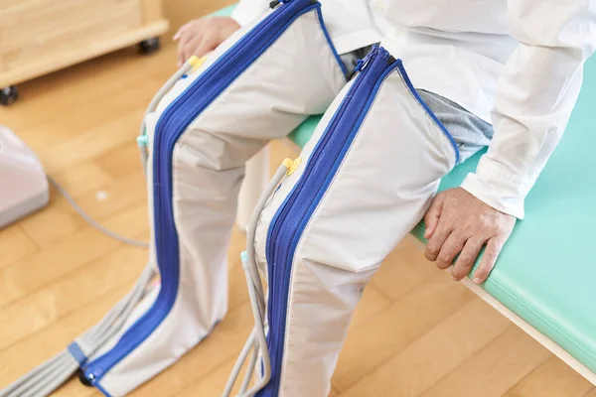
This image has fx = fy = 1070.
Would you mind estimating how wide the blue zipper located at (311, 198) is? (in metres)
0.043 metres
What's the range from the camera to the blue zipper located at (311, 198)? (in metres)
1.608 metres
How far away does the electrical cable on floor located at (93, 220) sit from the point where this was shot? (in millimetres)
2407 millimetres
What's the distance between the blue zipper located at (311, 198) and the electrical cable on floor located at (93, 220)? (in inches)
36.7 inches
